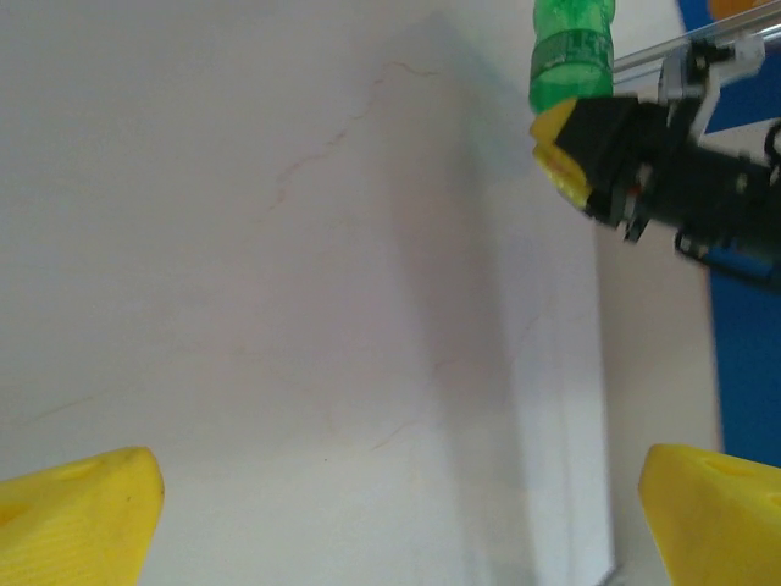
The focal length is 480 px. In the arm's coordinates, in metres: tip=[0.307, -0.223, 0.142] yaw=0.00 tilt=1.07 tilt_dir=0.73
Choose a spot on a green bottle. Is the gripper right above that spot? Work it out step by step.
Green bottle: pixel (574, 49)
Going straight down, the gripper lands at: (113, 432)
Offset right in the picture ~ 0.244 m
Offset up in the picture ~ 0.246 m
Picture right, in the arm's axes = (cos(yaw), sin(yaw)) = (cos(0.00), sin(0.00)) = (1.000, 0.000)
Picture up, in the arm's axes = (-sin(yaw), cos(yaw)) = (0.000, 1.000)
Move = offset right * picture right + offset up * picture up = 0.244 * (1.000, 0.000) + 0.246 * (0.000, 1.000) = (0.244, 0.246) m
Goal = tip + move = (0.307, -0.223) + (0.244, 0.246) = (0.551, 0.023) m
Distance to move = sqrt(0.244**2 + 0.246**2) = 0.346 m
Lined up (within 0.02 m)? 0.346 >= 0.02, so no
